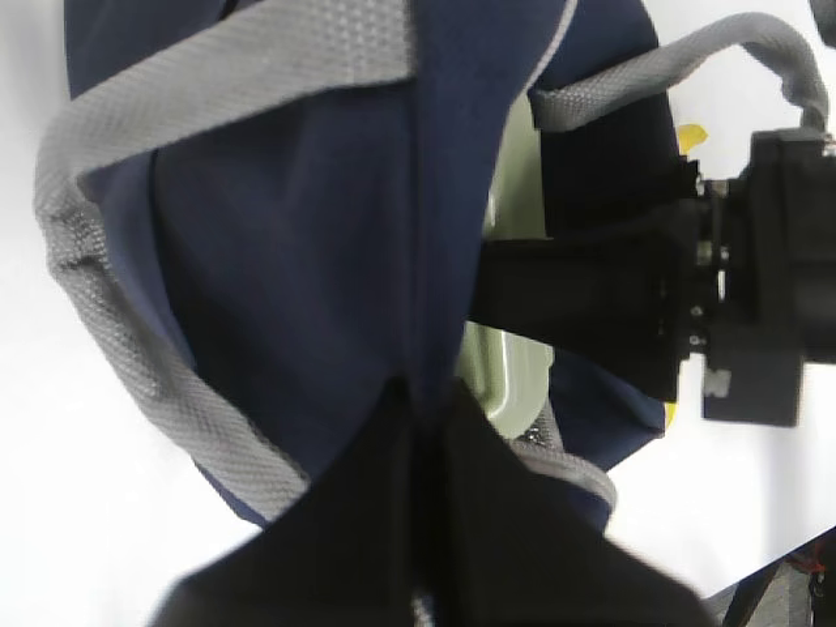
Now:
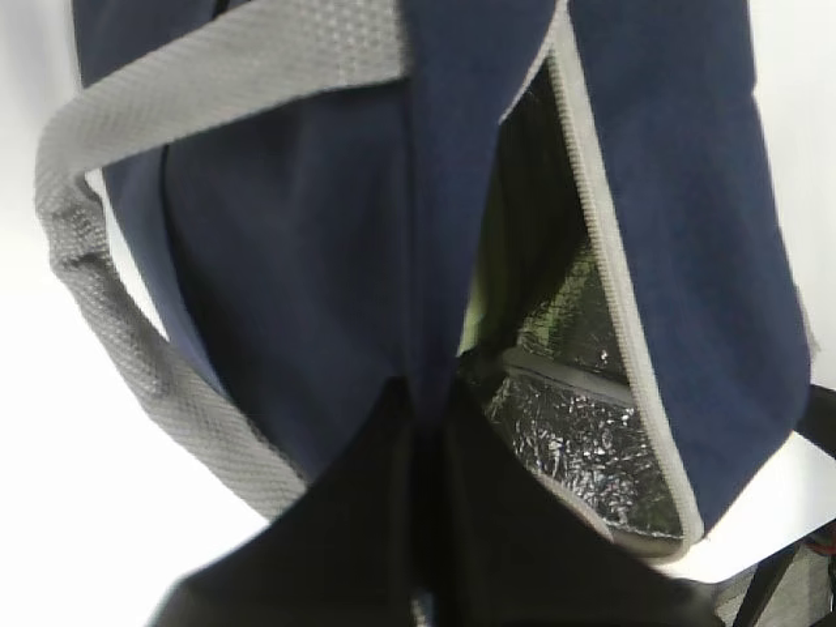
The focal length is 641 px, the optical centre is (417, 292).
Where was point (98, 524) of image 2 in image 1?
[78, 534]
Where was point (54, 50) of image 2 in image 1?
[46, 55]
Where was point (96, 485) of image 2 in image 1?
[77, 494]
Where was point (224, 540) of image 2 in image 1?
[206, 552]
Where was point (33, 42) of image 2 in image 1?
[25, 46]
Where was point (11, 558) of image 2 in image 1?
out of view
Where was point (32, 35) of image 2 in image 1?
[24, 40]
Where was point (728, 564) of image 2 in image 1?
[711, 581]
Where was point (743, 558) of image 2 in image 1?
[727, 575]
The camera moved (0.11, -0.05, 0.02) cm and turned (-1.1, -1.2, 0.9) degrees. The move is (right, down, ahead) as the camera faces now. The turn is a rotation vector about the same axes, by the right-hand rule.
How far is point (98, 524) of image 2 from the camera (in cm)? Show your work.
Match in image 1: (78, 534)
Lens distortion: small
With the camera's turn undone = (78, 534) rotated by (1.1, 1.2, -0.9) degrees = (101, 523)
Shift in x = 101 − 98 = 3 px, too small to triangulate
Depth ≈ 29.4 cm
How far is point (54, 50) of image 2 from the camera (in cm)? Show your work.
Match in image 1: (46, 55)
Lens distortion: small
With the camera's turn undone = (46, 55) rotated by (1.1, 1.2, -0.9) degrees = (57, 50)
Shift in x = 57 − 54 = 3 px, too small to triangulate
Depth ≈ 26.2 cm
